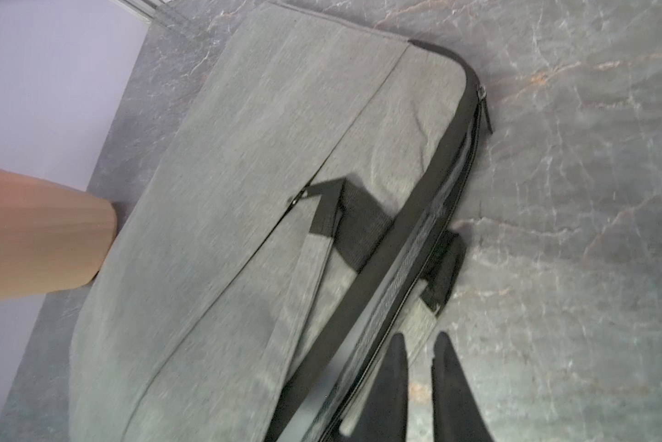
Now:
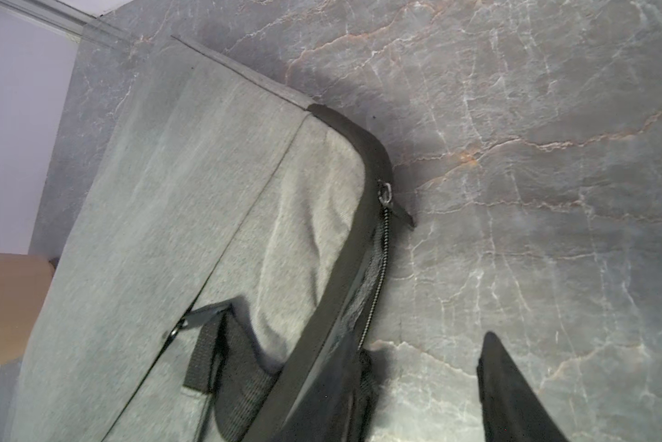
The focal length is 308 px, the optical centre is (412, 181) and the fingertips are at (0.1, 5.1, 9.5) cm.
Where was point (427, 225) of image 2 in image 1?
[503, 130]
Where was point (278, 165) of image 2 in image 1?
[385, 79]
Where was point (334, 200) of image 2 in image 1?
[440, 96]
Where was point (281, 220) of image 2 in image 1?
[392, 114]
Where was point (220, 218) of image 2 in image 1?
[335, 117]
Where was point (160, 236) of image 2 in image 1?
[281, 132]
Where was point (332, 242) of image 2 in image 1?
[440, 123]
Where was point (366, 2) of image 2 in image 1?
out of view
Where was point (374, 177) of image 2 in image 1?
[471, 81]
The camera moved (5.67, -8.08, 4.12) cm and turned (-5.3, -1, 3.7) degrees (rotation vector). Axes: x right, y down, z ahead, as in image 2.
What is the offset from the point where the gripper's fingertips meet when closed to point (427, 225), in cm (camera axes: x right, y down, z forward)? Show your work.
Match in image 1: (503, 130)
Lens distortion: small
With the camera's turn undone = (503, 130) rotated by (5.3, 1, -3.7) degrees = (506, 94)
Parallax in y = 94 - 225 = -131 px
Pixels from centre = 94 - 181 = -87 px
Depth = (focal length * move down - pixels from centre * move ahead) / parallax = (308 * (-8.08) - (-87) * 4.12) / (-131) = (-2488.64 - (-358.44)) / (-131) = -2130.2 / (-131) = 16.3 cm
Right of the camera = (x - centre x) * depth / focal length = (427 - 412) * 16.3 / 308 = 0.8 cm
Down from the camera = (y - centre y) * depth / focal length = (225 - 181) * 16.3 / 308 = 2.3 cm
From the fingertips = (right, down, depth) - fingertips = (0.8, 2.3, 16.3) - (0.1, 5.1, 9.5) = (0.7, -2.8, 6.8) cm
Would the fingertips close on that exact spot? no
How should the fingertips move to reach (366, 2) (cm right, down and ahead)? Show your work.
Match in image 1: out of view, so can't triangulate
Depth by eye ≈ 22.0 cm
Right of the camera ≈ -3.3 cm
Down from the camera ≈ -11.9 cm
From the fingertips = (right, down, depth) - fingertips = (-3.3, -11.9, 22.0) - (0.1, 5.1, 9.5) = (-3.4, -17.0, 12.5) cm
Would the fingertips close on that exact spot? no
